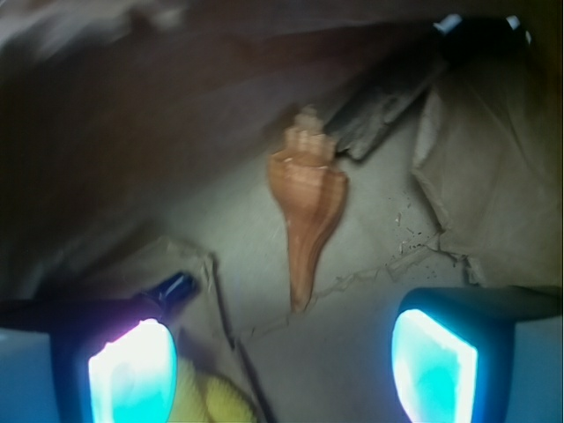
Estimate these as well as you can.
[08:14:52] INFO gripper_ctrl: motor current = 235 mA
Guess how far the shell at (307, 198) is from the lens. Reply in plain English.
Seen from the camera, the shell at (307, 198) lies at a depth of 4.3 inches.
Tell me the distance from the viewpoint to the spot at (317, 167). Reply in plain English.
In this image, the depth of the spot at (317, 167) is roughly 4.2 inches.
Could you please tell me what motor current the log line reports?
The log line reports a motor current of 235 mA.
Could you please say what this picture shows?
An orange-brown spiral seashell lies on a pale brown surface between two brightly glowing gripper fingers, with a few other items around it.
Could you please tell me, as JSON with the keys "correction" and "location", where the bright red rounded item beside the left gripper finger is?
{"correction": "The rounded item beside the left gripper finger is yellow, not red.", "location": "bottom left of the picture"}
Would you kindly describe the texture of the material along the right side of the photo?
It looks creased and crumpled, like paper.
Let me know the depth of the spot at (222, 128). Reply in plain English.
From the look of it, the spot at (222, 128) is 4.8 inches from the camera.
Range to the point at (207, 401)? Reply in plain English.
The point at (207, 401) appears at a camera distance of 4.3 inches.
